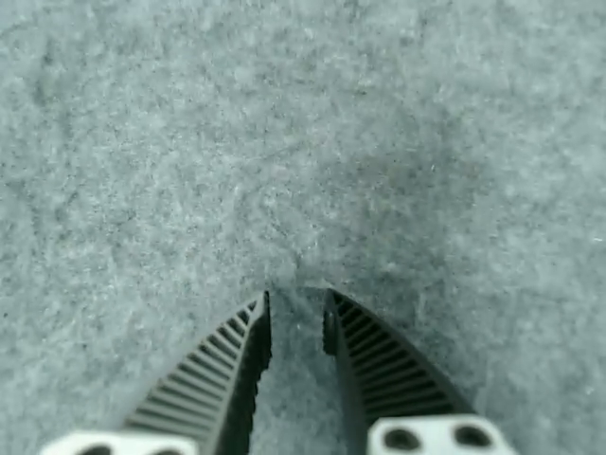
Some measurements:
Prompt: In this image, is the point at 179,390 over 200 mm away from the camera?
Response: no

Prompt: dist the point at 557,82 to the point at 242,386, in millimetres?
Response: 154 mm

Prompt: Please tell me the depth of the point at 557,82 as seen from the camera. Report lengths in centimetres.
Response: 16.0 cm

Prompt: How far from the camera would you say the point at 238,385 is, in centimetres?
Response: 9.2 cm

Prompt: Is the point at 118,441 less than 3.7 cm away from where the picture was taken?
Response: no

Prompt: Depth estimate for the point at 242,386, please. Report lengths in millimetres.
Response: 95 mm

